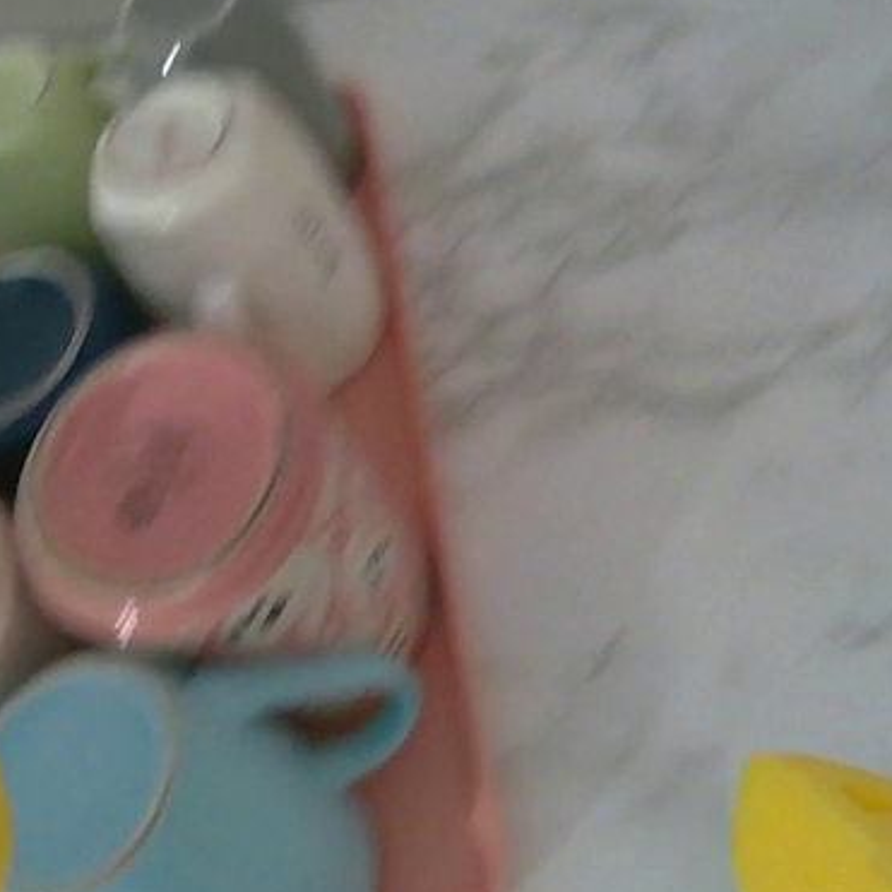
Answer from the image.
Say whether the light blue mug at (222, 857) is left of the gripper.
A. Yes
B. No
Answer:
A. Yes
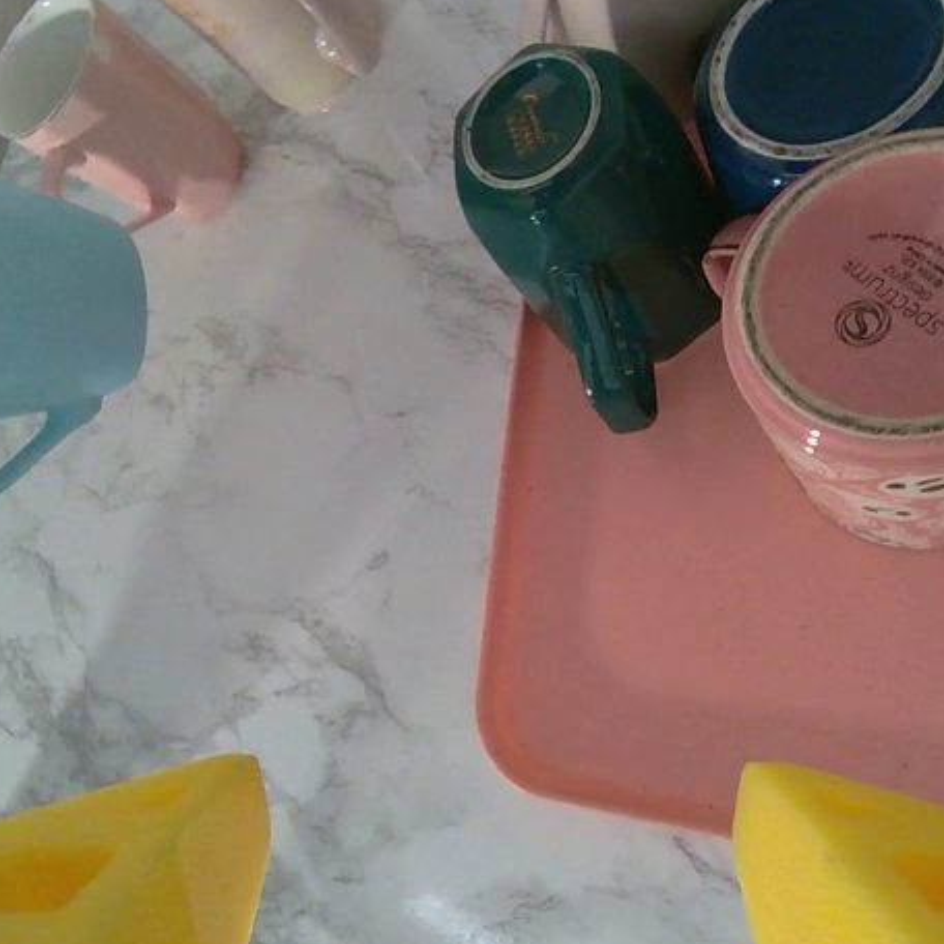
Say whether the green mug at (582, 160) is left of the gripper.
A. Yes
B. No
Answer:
B. No
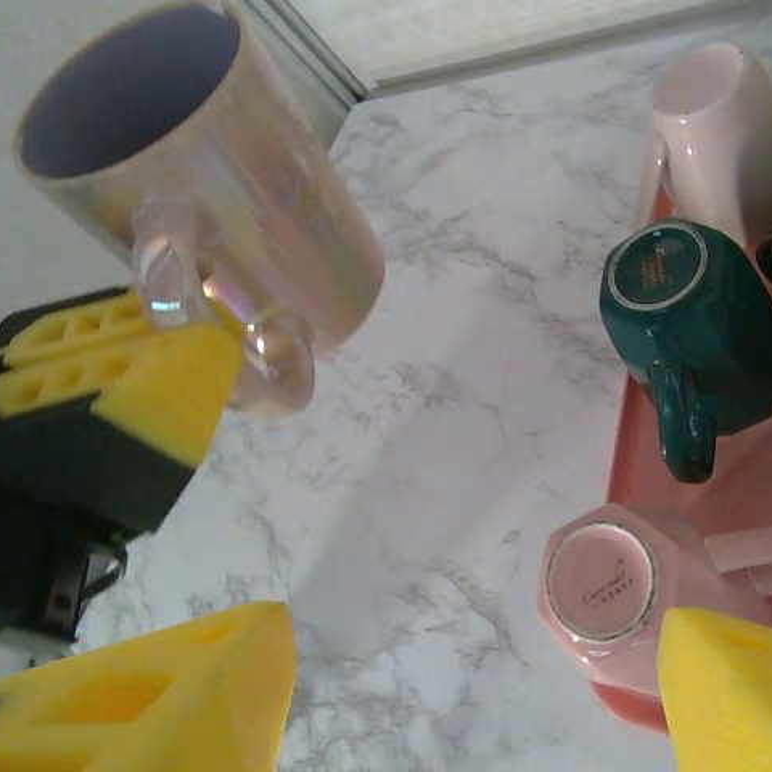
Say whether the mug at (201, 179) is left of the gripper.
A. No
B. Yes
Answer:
B. Yes
